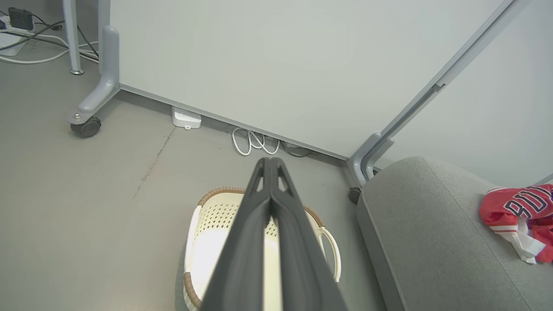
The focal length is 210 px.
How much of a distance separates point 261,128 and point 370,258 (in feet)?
1.89

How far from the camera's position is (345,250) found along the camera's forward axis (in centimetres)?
66.5

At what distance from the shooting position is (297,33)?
0.58 m

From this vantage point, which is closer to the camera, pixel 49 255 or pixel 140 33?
pixel 49 255

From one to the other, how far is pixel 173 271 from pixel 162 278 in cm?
2.4

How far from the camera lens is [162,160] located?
23.98 inches

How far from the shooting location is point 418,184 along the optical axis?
54.8 centimetres

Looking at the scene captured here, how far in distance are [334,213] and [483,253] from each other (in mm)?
426

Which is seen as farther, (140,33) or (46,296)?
(140,33)

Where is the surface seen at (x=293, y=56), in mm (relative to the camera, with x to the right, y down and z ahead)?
(53, -273, 623)

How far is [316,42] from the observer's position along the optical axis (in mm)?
600

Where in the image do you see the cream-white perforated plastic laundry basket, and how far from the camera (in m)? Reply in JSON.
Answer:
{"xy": [216, 191], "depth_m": 0.430}

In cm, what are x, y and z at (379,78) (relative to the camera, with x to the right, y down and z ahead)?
(33.9, -22.9, 68.6)

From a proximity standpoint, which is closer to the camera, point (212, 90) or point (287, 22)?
point (287, 22)

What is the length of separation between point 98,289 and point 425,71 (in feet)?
3.29

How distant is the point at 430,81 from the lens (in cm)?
70.2

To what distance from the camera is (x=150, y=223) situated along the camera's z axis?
479 mm

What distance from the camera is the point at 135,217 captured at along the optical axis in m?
0.47
